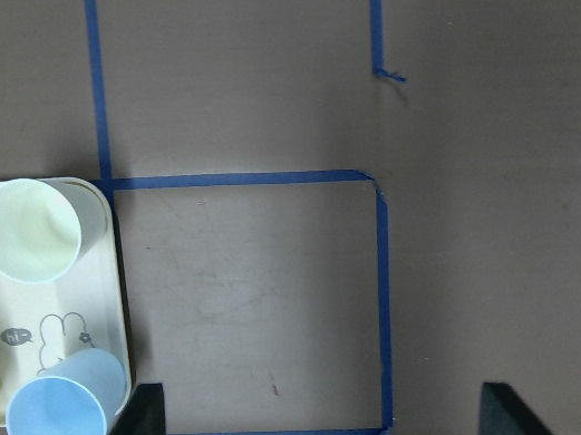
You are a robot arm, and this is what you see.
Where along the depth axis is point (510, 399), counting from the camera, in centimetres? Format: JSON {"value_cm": 13.4}
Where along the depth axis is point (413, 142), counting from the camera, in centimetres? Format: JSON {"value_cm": 44.5}
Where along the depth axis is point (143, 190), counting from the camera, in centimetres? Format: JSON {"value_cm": 45.4}
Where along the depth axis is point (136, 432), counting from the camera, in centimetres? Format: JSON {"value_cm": 12.0}
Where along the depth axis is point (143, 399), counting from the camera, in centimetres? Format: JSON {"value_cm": 13.4}
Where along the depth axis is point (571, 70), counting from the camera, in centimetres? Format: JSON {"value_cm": 43.5}
